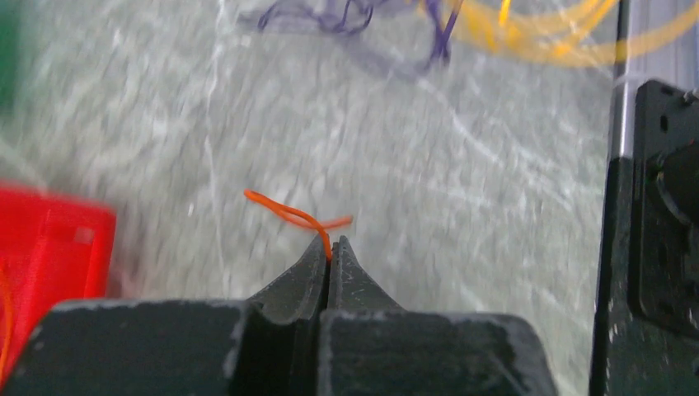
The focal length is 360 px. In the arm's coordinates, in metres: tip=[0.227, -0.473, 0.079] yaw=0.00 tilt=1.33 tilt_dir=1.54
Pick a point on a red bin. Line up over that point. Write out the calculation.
Red bin: pixel (57, 228)
Where the gripper would land: (322, 274)
Gap right in the image ≈ -0.116 m
Gap up in the image ≈ 0.003 m
Image right, in the arm's axes = (cos(yaw), sin(yaw)) = (cos(0.00), sin(0.00)) = (1.000, 0.000)
Image up, in the arm's axes = (-sin(yaw), cos(yaw)) = (0.000, 1.000)
Move = gap right × image right + gap up × image up = -0.116 × (1.000, 0.000) + 0.003 × (0.000, 1.000) = (-0.116, 0.003) m
Target = tip + move = (0.227, -0.473) + (-0.116, 0.003) = (0.111, -0.470) m
Distance to move = √((-0.116)² + 0.003²) = 0.116 m
Lined up already (within 0.02 m)? 0.116 ≥ 0.02, so no
